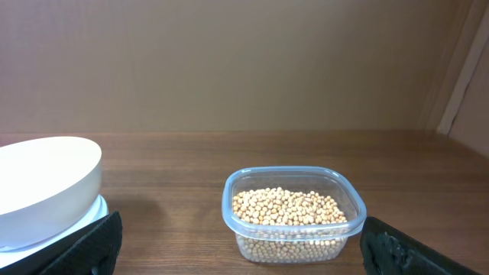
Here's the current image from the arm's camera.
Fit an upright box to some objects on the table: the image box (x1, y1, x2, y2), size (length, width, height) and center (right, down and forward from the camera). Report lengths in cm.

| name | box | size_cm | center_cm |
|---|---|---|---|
| clear plastic container | [222, 167, 367, 264] | [15.8, 11.5, 7.3] | [5.4, 10.1, 30.9] |

